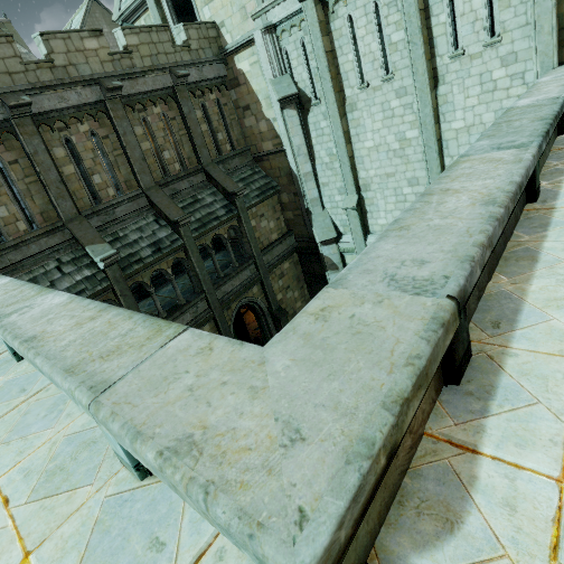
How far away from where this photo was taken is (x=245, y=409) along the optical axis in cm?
173

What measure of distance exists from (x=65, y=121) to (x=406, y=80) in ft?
39.0

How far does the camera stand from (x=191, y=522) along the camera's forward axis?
1.95 meters

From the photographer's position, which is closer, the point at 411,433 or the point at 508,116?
the point at 411,433

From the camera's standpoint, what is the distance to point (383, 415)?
59.2 inches

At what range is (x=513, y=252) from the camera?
3460 mm

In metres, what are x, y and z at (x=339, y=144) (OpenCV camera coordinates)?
(2.32, -5.69, 14.61)

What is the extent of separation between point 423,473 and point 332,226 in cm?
1532

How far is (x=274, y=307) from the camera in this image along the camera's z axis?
1789 centimetres

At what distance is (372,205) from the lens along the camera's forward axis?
50.7ft

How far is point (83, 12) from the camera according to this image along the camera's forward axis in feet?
132

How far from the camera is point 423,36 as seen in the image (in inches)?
442

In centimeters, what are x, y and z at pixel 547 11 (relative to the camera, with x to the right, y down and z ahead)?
(685, -704, 939)

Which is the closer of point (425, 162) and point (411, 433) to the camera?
point (411, 433)

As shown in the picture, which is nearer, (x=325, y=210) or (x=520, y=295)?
(x=520, y=295)

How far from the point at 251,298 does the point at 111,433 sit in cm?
1507

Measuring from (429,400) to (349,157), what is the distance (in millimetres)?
14078

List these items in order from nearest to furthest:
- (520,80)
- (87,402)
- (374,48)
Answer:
(87,402) → (520,80) → (374,48)

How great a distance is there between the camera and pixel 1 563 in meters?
2.03

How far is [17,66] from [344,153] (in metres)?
11.8

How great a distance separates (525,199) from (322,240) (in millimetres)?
12439

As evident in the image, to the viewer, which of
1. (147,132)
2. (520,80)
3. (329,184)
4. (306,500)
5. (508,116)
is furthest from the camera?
(329,184)

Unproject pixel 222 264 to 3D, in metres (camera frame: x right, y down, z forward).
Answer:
(-3.44, -1.04, 19.96)
